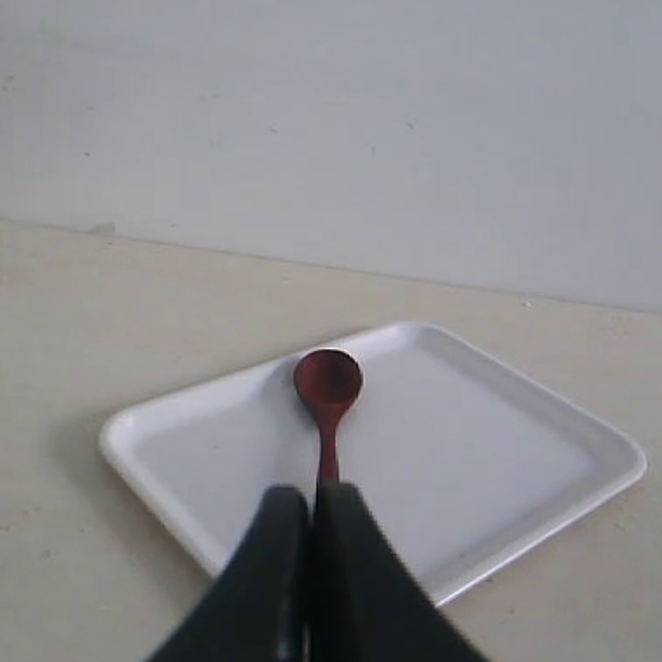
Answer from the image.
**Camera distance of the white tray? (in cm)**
48.4 centimetres

